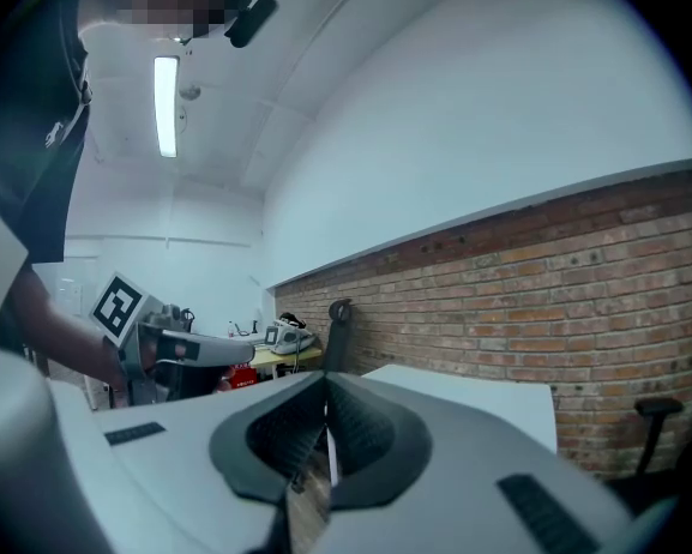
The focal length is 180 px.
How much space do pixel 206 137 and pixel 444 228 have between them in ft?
8.690

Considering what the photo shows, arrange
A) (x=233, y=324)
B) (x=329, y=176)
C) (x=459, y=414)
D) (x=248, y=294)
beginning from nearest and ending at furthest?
(x=459, y=414) → (x=329, y=176) → (x=233, y=324) → (x=248, y=294)

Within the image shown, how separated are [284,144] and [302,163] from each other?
605 millimetres

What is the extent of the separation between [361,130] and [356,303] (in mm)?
1207

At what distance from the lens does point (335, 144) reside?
129.2 cm

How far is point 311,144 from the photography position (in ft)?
5.250

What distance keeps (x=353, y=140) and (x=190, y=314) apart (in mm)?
2443

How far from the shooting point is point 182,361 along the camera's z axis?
0.131 metres

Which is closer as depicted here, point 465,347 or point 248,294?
point 465,347

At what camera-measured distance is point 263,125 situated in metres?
1.597

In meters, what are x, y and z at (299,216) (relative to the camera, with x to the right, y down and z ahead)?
(-0.446, -0.588, 1.677)

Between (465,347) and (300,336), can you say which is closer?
(465,347)

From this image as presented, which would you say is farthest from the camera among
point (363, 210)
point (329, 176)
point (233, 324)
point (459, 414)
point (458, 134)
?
point (233, 324)

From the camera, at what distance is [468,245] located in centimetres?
72.0

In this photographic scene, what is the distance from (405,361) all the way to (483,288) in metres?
0.538

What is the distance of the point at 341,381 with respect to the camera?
0.300 ft

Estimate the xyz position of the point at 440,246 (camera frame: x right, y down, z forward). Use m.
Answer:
(0.453, -0.149, 0.818)

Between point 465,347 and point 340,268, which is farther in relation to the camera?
point 340,268

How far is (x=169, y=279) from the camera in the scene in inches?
64.87

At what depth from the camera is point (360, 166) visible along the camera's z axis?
106.5 centimetres

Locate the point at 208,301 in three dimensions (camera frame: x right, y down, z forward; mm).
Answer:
(-1747, 297, 1938)

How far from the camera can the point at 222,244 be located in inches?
86.03

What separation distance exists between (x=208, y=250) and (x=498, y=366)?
294.8 cm
